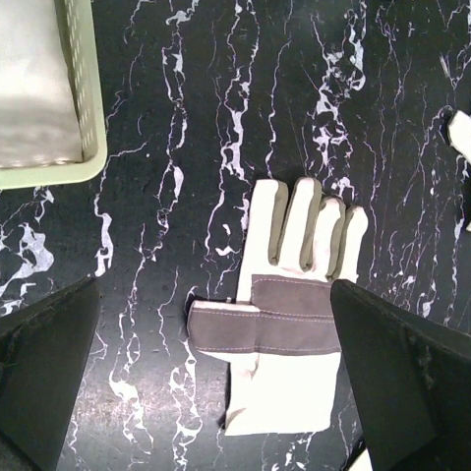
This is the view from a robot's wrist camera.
If the arm reached for the image centre instead of the basket seen at (77, 14), which way would it need to shift to reach the basket seen at (77, 14), left or right?
Answer: left
Suppose the basket seen at (77, 14) gets bumped rightward in the photo. Does that move it toward the centre?
Answer: yes
